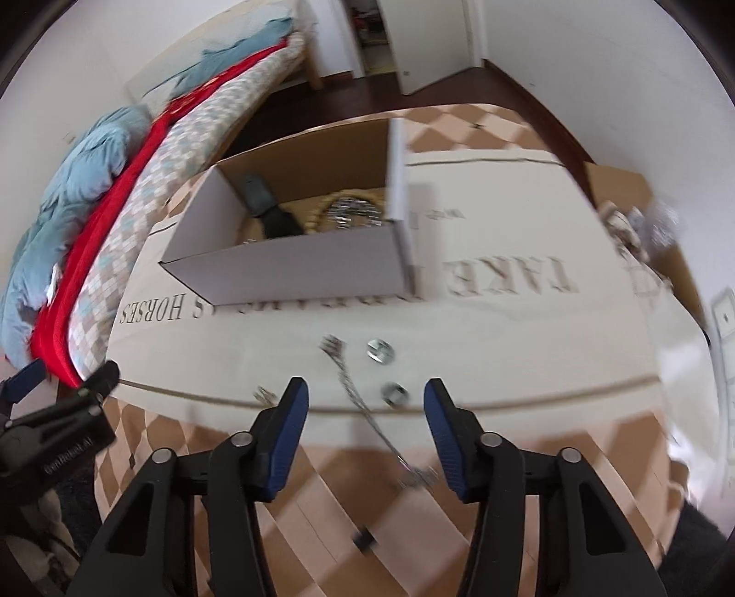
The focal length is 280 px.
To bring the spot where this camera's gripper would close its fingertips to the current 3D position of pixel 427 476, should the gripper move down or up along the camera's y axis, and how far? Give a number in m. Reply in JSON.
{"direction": "down", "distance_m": 0.058}

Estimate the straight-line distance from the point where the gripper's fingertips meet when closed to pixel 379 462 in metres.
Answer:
0.056

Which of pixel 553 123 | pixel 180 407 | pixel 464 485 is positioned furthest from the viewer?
pixel 553 123

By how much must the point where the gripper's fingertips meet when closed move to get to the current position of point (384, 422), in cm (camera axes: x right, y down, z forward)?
(1.0, 2.9, 3.1)

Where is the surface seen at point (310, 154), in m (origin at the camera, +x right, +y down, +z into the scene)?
(-0.048, -0.139, 0.217)

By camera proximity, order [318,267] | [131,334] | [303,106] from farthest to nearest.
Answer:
[303,106] → [131,334] → [318,267]

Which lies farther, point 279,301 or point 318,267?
point 279,301

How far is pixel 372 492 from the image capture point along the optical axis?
142 mm

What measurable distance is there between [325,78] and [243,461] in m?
2.307

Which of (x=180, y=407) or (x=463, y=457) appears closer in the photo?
(x=463, y=457)

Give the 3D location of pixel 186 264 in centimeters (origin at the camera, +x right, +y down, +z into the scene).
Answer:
(-12.7, -3.4, 17.1)

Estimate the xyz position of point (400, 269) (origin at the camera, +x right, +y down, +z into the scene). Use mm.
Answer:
(21, -25, 166)

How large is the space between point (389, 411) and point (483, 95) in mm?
1686

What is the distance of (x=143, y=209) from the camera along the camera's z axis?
40.4 centimetres

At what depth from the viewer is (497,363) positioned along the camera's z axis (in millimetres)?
159

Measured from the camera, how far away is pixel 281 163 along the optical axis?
226mm

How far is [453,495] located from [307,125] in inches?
65.40

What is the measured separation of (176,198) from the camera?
1.210ft

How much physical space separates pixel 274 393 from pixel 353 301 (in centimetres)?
8.6

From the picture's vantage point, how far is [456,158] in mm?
246

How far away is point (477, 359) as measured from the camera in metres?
0.163

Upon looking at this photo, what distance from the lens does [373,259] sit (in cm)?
15.9

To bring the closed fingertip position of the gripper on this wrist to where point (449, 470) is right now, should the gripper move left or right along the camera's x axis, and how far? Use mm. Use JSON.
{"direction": "right", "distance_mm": 25}

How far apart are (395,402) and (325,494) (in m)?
0.074

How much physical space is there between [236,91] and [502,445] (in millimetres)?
1098

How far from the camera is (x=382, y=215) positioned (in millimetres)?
222

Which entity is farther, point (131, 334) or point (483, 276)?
point (131, 334)
